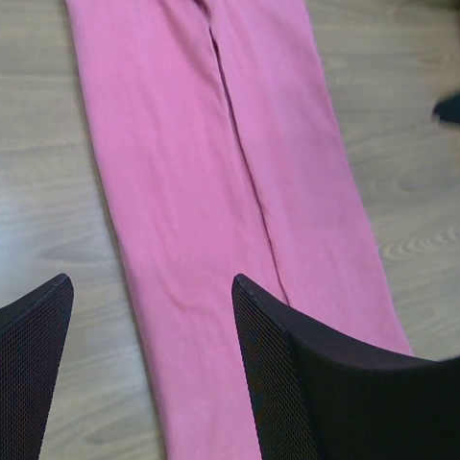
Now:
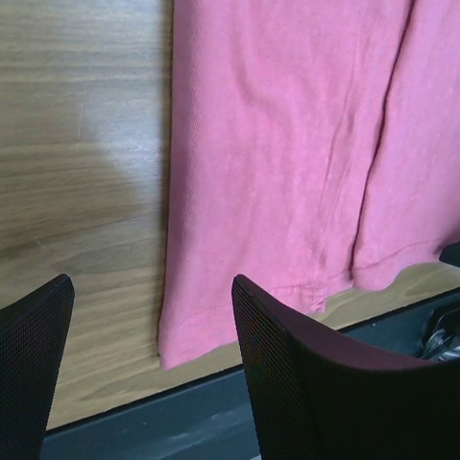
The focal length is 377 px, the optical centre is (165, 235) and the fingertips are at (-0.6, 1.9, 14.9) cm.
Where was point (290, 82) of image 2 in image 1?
[206, 292]
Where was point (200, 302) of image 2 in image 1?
[196, 454]
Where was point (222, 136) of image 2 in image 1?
[171, 333]
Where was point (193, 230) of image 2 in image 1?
[171, 397]
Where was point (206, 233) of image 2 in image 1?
[182, 398]
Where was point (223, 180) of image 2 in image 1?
[182, 359]
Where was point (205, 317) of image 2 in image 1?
out of view
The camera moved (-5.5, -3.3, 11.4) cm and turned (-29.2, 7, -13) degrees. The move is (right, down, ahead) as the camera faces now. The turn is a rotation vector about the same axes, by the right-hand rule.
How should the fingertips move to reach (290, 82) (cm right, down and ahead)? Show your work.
Same point in image 1: (206, 292)
Lens distortion: small
Corrected for the turn = (206, 292) rotated by (29.2, -7, 13) degrees = (168, 98)
Disparity in x = 168 - 290 = -122 px
Pixels from centre = 168 - 165 = 3 px
Depth = (focal length · move right - pixels from centre · move ahead) / disparity = (377 · (-5.5) - 3 · 11.4) / (-122) = (-2073.5 - 34.2) / (-122) = -2107.7 / (-122) = 17.3 cm
Right of the camera = (x - centre x) · depth / focal length = (290 - 165) · 17.3 / 377 = 5.7 cm
Down from the camera = (y - centre y) · depth / focal length = (82 - 235) · 17.3 / 377 = -7.0 cm
From the fingertips = (right, down, depth) - fingertips = (5.7, -7.0, 17.3) - (-0.6, 1.9, 14.9) = (6.3, -8.9, 2.4) cm
Between the fingers? no
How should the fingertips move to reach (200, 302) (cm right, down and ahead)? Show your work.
Same point in image 1: (196, 454)
Lens distortion: small
Corrected for the turn = (196, 454) rotated by (29.2, -7, 13) degrees = (125, 239)
Disparity in x = 125 - 200 = -75 px
Pixels from centre = 125 - 165 = -40 px
Depth = (focal length · move right - pixels from centre · move ahead) / disparity = (377 · (-5.5) - (-40) · 11.4) / (-75) = (-2073.5 - (-456)) / (-75) = -1617.5 / (-75) = 21.6 cm
Right of the camera = (x - centre x) · depth / focal length = (200 - 165) · 21.6 / 377 = 2.0 cm
Down from the camera = (y - centre y) · depth / focal length = (302 - 235) · 21.6 / 377 = 3.8 cm
From the fingertips = (right, down, depth) - fingertips = (2.0, 3.8, 21.6) - (-0.6, 1.9, 14.9) = (2.6, 1.9, 6.7) cm
Between the fingers? no
